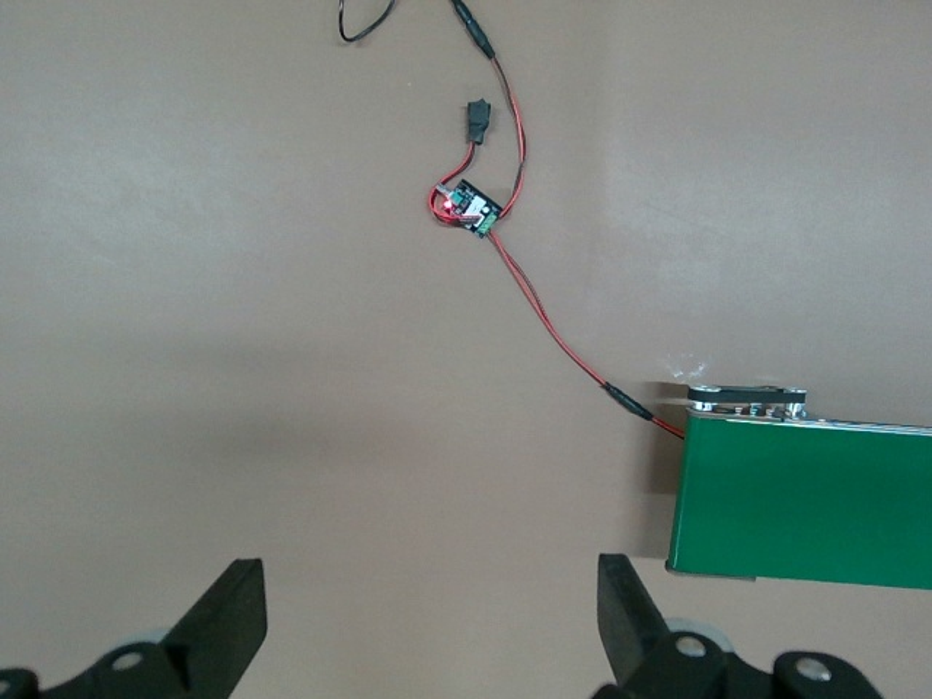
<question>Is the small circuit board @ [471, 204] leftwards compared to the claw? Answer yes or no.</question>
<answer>no</answer>
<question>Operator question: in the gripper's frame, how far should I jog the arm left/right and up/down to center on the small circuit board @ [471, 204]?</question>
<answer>right 10 mm, up 173 mm</answer>
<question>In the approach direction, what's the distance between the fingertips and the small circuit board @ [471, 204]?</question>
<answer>~389 mm</answer>
